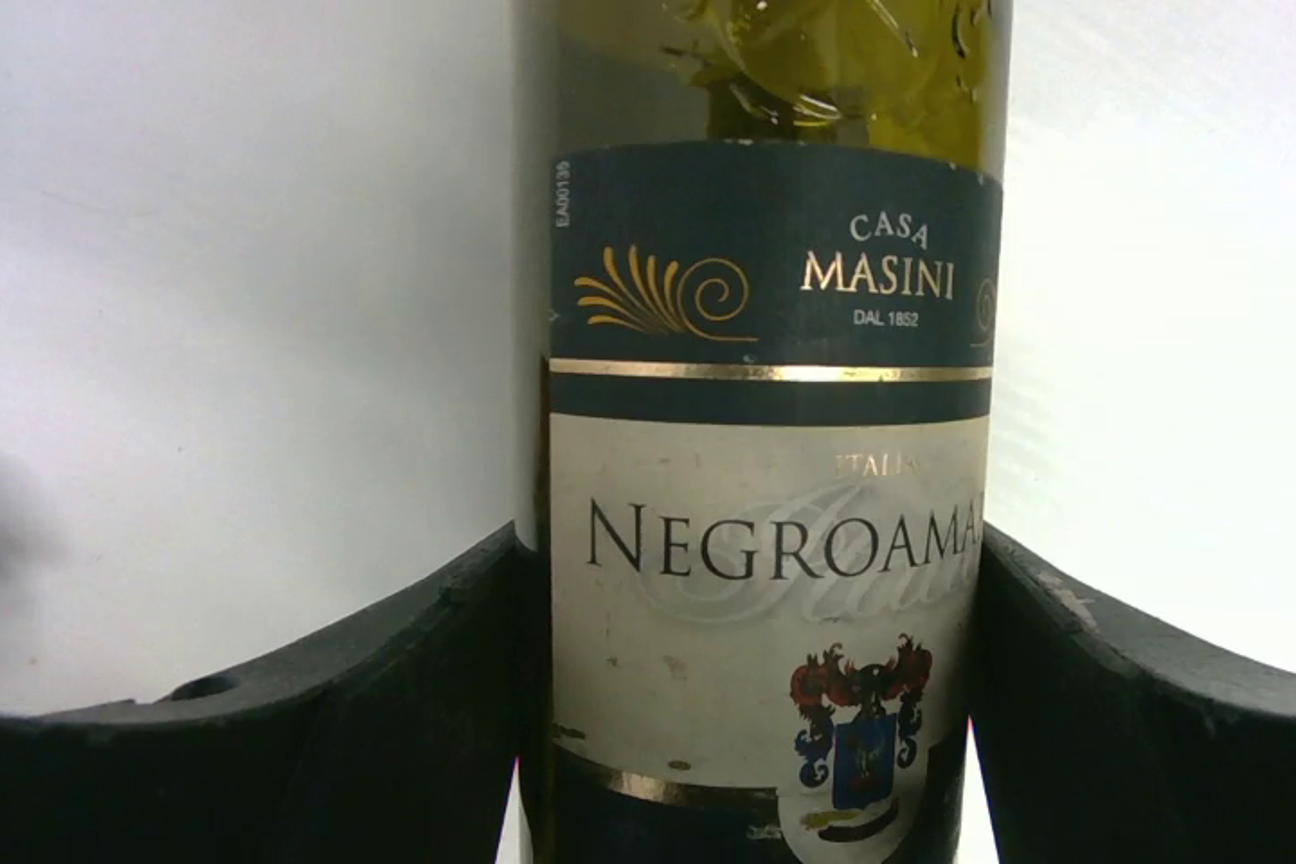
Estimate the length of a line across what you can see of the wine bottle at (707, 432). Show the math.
Physical span ≈ 6.2 cm
Opposite edges: (531, 432), (985, 432)
Span in the image = 985 - 531 = 454 px
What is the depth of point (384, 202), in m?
0.176
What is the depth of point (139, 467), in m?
0.187
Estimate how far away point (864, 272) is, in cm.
9.2
